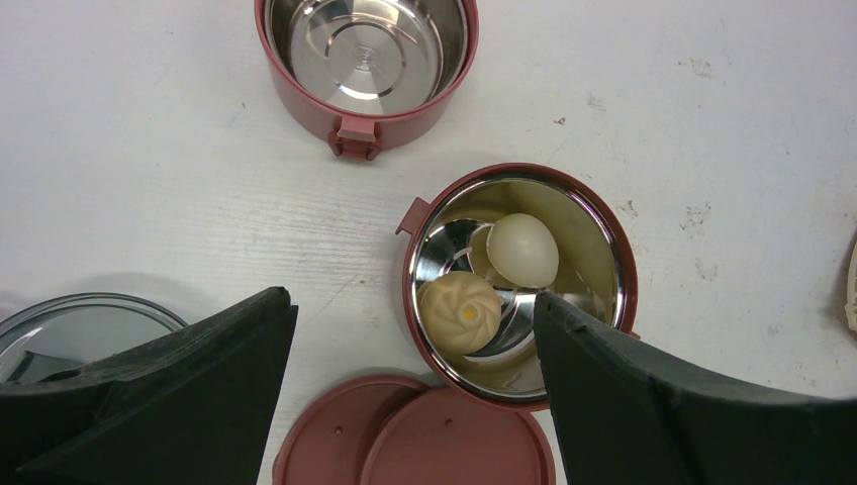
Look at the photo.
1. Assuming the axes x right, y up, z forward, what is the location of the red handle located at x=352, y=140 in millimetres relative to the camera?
-50, 73, 298
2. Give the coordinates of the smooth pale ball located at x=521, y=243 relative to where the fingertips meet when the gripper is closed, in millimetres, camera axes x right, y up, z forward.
72, 20, 158
